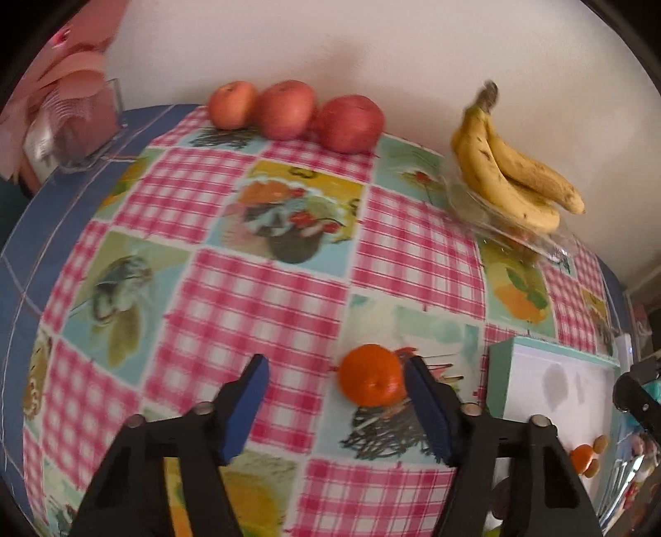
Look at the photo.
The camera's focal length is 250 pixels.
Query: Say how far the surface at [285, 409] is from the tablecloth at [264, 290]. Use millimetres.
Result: Roughly 85 mm.
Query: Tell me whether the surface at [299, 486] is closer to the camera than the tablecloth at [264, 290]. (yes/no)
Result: Yes.
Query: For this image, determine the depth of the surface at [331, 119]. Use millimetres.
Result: Roughly 229 mm.
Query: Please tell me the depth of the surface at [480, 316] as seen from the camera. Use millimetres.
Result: Roughly 197 mm.
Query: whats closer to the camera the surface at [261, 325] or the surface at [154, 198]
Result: The surface at [261, 325].
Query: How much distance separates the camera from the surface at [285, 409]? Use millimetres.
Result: Roughly 150 mm.
